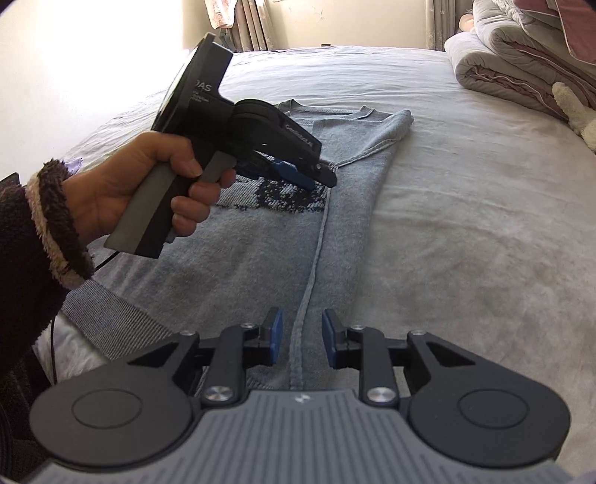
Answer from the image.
farther of point (98,330) and point (389,107) - point (389,107)
range to point (453,103) - 48.6 cm
point (509,244) depth value - 22.2 cm
spatial distance point (219,361) to point (453,103) - 65.2 cm
line length point (455,119) to point (389,107) - 13.6 cm
which nearer point (219,361) vs point (455,119) - point (219,361)
